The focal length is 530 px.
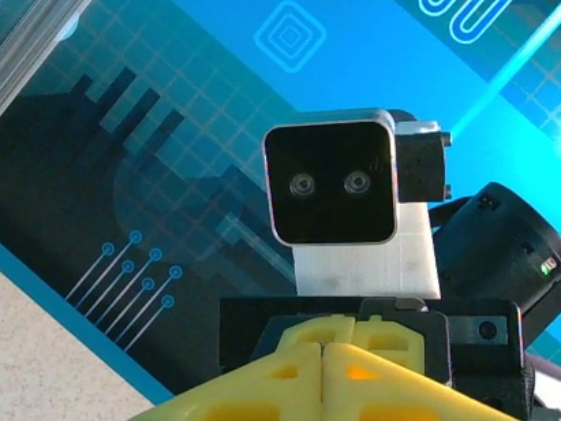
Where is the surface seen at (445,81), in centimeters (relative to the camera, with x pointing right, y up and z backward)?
(21.4, 16.7, -66.8)

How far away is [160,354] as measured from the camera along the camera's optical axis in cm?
76.6

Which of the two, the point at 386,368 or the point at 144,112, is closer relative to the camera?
the point at 386,368

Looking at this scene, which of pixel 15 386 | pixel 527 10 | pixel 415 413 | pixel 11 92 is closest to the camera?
pixel 415 413

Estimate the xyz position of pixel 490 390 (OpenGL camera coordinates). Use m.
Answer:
(0.066, -0.056, -0.165)

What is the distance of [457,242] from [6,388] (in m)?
0.508

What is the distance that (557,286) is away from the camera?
0.247 meters

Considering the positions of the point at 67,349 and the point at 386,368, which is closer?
the point at 386,368

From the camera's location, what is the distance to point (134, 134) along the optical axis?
0.730 m

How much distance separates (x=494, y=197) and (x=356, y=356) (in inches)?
7.58

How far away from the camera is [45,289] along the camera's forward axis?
76.6cm

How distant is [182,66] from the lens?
2.328ft

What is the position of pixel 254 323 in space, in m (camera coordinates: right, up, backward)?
(-0.008, -0.037, -0.180)

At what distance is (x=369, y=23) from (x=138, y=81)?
0.317 metres

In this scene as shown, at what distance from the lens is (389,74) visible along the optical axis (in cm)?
67.6

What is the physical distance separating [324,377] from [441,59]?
658 mm

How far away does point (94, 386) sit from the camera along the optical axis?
0.661 meters

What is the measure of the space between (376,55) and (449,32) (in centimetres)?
9.9

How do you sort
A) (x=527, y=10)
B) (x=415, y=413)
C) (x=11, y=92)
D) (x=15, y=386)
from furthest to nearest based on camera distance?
(x=11, y=92), (x=527, y=10), (x=15, y=386), (x=415, y=413)

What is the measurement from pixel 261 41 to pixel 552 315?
0.538m

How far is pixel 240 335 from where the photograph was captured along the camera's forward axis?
0.181 metres

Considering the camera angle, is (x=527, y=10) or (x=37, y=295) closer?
(x=527, y=10)

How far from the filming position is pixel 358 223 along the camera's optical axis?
0.550 ft
